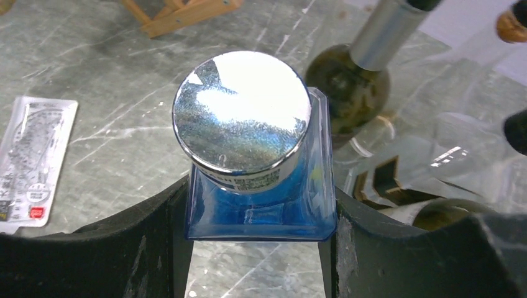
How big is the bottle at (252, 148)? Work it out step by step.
Physical span ≈ 6.0 cm
Endpoints: (245, 51), (260, 240)
Apparent span = √((260 − 245)² + (240 − 51)²) = 190 px
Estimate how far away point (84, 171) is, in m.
0.358
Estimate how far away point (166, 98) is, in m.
0.405
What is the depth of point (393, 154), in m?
0.268
